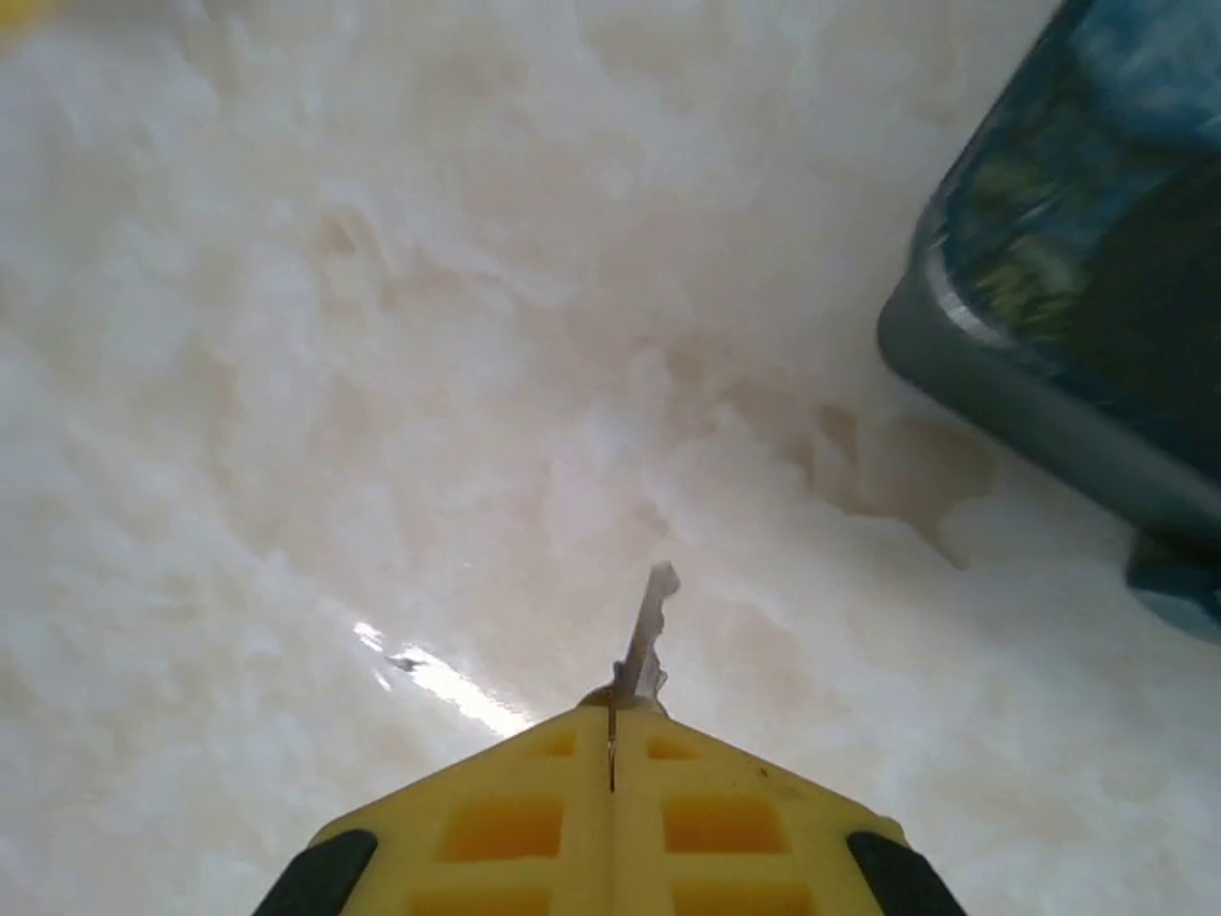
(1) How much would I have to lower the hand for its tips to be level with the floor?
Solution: About 0.082 m
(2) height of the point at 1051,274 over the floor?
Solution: About 0.075 m
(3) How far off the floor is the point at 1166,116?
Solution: About 0.075 m
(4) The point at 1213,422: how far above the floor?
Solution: About 0.075 m
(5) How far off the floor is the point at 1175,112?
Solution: About 0.075 m
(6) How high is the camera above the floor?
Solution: About 0.173 m
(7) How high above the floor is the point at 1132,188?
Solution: About 0.075 m
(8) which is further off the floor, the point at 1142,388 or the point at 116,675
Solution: The point at 1142,388
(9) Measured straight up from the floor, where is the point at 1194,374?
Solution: About 0.075 m
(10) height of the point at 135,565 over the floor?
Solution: About 0.000 m
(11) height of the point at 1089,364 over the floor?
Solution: About 0.075 m
